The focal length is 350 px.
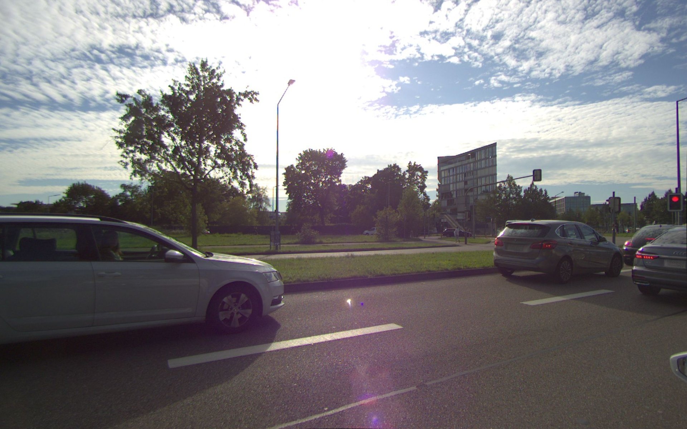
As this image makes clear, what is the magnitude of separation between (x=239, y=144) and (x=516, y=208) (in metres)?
72.5

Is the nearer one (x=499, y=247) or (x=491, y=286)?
(x=491, y=286)

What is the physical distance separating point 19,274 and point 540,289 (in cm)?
918

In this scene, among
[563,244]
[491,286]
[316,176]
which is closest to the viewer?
[491,286]

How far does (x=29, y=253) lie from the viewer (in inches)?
159

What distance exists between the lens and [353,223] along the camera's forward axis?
7576 cm

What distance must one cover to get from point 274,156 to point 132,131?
816 cm

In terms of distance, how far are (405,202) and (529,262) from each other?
36.9 meters

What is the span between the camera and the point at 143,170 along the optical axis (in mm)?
20564

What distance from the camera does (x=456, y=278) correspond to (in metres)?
9.02

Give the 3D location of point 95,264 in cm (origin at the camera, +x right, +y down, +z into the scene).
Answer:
(-275, 50, 387)

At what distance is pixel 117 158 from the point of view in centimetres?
2019

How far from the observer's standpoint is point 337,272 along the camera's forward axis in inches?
335

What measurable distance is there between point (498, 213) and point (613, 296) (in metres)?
77.5

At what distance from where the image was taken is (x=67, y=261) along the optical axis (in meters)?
3.75

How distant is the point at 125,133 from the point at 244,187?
6788 millimetres

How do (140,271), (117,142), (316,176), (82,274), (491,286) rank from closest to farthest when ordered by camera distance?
(82,274) < (140,271) < (491,286) < (117,142) < (316,176)

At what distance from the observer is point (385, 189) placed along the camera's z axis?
78.4m

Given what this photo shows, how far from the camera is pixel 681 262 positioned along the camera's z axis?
6546mm

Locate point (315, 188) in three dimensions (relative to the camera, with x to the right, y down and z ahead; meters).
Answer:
(-6.93, -6.27, 79.17)

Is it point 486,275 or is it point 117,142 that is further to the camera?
point 117,142

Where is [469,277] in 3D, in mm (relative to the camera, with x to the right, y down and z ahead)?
(3238, 1515, 9217)

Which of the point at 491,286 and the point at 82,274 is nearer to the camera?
the point at 82,274
